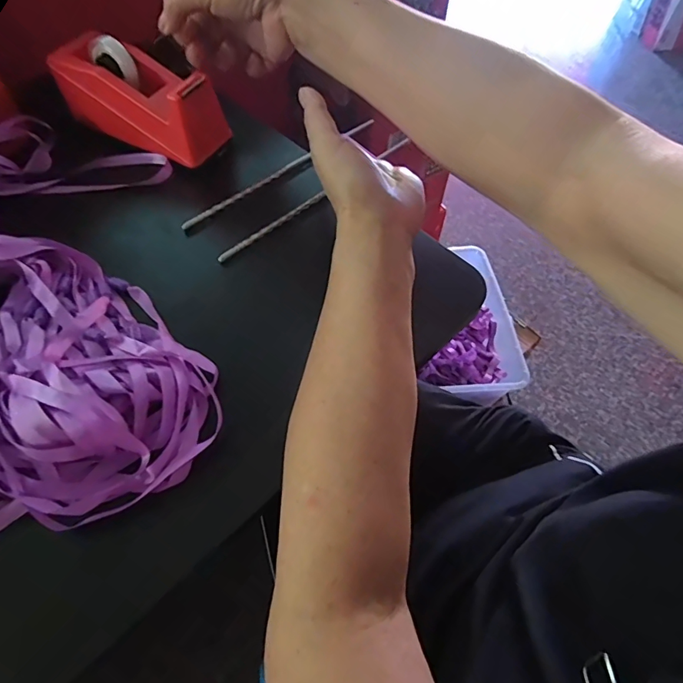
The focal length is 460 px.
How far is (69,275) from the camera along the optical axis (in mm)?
345

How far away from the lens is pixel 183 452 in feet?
0.917

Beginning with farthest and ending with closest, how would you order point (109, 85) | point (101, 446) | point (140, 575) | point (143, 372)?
point (109, 85) → point (140, 575) → point (143, 372) → point (101, 446)

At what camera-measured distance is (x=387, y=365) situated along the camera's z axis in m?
0.271

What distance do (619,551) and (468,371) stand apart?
1.791 ft

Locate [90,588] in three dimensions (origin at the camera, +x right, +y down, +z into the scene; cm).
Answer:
(-17.9, 17.7, 32.7)

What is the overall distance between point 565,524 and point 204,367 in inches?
9.61

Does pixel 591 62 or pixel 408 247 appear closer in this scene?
pixel 408 247

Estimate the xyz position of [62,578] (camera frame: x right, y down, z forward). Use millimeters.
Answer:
(-194, 165, 318)

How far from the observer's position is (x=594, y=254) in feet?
0.951

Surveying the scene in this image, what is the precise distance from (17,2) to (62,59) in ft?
0.336

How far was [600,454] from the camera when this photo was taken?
3.616 ft

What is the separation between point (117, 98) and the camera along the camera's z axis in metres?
0.408

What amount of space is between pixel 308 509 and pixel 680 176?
0.812 feet

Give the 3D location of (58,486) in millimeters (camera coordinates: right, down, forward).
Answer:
(-163, 83, 263)

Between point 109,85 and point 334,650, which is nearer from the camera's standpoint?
point 334,650

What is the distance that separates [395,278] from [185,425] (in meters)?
0.164

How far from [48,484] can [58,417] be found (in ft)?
0.141

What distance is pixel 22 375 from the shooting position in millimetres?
275

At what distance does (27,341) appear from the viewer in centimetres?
30.5

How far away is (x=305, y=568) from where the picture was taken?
0.691ft

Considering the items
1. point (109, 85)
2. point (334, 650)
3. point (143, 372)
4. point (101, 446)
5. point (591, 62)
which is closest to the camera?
point (334, 650)

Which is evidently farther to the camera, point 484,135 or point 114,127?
point 114,127
